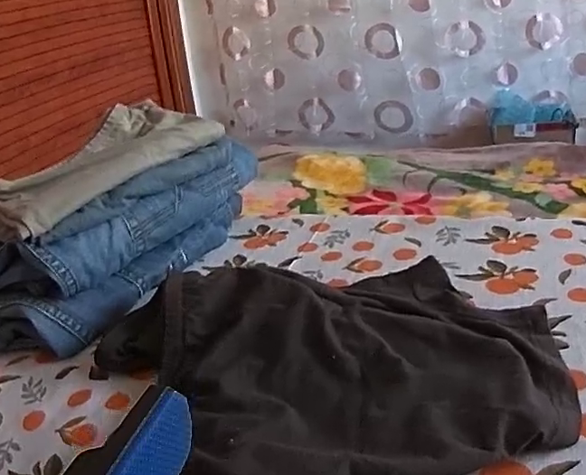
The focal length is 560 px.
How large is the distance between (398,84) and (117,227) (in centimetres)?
187.8

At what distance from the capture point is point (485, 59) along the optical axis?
6.534 ft

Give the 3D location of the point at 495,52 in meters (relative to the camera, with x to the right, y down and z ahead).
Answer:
(0.751, -0.714, 1.965)

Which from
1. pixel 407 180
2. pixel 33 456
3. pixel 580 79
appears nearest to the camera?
pixel 33 456

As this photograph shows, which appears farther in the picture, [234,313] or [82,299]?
[82,299]

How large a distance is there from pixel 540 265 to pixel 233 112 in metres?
2.156

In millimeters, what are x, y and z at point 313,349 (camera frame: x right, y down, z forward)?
(12, 71, 353)

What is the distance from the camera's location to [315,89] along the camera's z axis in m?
2.281

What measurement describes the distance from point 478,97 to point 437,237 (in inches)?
68.65

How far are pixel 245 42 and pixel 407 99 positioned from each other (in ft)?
2.393

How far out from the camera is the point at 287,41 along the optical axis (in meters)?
2.229

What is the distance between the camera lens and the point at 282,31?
7.270 ft

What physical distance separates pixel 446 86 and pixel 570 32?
1.751 ft

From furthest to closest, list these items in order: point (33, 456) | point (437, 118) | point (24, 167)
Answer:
point (437, 118) > point (24, 167) > point (33, 456)

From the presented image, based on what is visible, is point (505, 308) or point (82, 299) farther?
point (82, 299)

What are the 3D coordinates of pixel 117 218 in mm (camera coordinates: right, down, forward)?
(-150, -16, 462)

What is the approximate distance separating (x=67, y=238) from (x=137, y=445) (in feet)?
1.214

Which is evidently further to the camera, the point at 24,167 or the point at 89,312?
the point at 24,167

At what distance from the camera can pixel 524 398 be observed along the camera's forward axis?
0.921ft

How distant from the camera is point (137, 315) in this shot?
1.357 ft

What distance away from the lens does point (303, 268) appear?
0.502 m

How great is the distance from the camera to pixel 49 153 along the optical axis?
3.508 ft

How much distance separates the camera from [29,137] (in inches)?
40.02
